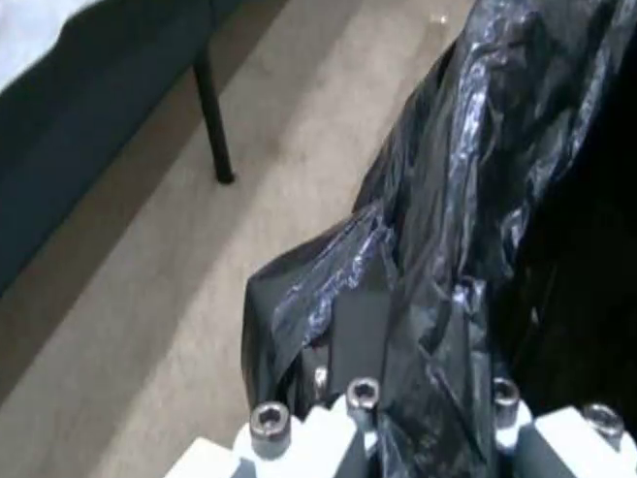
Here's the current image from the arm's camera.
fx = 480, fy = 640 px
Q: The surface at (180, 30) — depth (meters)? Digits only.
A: 0.579
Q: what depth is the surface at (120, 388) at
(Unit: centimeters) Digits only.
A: 58.8
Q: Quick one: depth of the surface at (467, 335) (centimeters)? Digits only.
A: 9.4
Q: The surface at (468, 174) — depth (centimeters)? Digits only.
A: 10.6
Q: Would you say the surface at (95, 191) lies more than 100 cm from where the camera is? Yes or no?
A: No.
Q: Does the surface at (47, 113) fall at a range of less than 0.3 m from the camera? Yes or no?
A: No.
